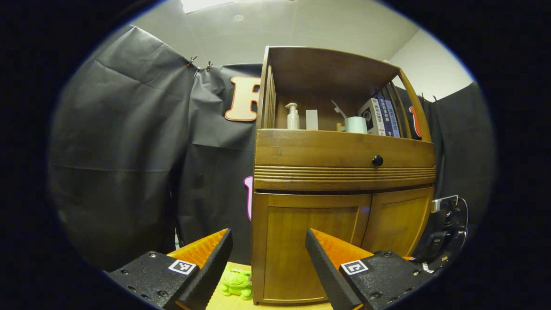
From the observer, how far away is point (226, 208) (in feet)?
2.184

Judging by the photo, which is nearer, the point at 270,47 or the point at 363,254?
the point at 363,254

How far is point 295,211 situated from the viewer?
311 mm

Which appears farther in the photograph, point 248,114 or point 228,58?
point 228,58

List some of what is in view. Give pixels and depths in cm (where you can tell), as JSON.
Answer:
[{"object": "green frog toy", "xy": [238, 283]}, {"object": "shoe cabinet", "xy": [342, 179], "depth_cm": 30.0}]

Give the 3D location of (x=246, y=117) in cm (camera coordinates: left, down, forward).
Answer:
(15.7, -23.4, 79.2)

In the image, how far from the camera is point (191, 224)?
563mm

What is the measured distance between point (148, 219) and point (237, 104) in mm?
787

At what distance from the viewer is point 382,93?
22.51 inches

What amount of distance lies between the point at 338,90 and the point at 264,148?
654 millimetres

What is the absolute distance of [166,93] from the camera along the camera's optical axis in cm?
50.7

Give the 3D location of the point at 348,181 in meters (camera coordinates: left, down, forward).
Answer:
(-0.160, 0.063, 0.298)

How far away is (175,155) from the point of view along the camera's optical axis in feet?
1.769

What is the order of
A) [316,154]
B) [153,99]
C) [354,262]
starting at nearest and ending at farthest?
1. [354,262]
2. [316,154]
3. [153,99]

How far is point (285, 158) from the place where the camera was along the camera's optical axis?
31.8 centimetres

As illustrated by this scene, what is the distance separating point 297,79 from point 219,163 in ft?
2.000

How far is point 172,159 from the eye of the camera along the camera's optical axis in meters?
0.521

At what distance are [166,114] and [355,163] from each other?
72.2 centimetres
